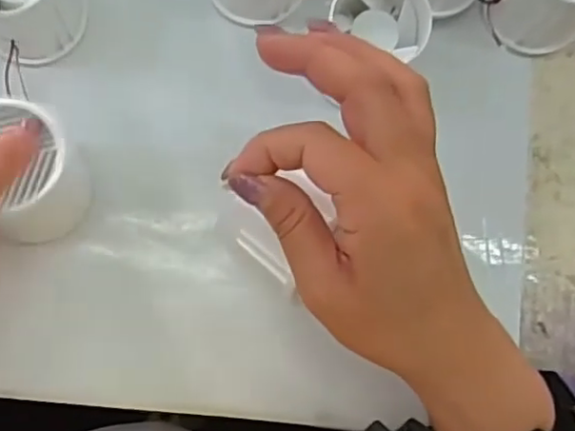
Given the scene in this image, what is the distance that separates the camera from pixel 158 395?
309 millimetres

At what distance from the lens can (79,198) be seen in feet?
1.05

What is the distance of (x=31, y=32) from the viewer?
31.5cm

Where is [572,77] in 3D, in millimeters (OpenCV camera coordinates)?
(162, -78, 367)

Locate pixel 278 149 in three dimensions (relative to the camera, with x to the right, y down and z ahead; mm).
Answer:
(-4, -25, 235)

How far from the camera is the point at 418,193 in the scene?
226 mm

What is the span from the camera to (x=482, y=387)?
24.3 cm

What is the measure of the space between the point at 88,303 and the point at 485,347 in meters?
0.20

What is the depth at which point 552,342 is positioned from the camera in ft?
1.12

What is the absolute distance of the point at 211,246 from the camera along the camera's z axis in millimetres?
327

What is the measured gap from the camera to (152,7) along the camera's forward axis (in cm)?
34.5

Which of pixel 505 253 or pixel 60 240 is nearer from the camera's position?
pixel 60 240

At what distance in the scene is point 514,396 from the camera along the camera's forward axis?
244mm

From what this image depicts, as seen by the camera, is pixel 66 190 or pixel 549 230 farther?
pixel 549 230

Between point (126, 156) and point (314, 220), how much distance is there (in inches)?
5.44

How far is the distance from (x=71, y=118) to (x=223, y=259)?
114 mm

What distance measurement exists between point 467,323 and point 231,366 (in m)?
0.13

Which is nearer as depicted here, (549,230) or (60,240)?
(60,240)

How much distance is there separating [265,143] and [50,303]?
0.16 m

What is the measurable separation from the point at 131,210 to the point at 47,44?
0.10 meters

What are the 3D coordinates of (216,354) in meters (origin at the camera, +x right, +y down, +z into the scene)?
(-0.039, 0.075, 0.318)
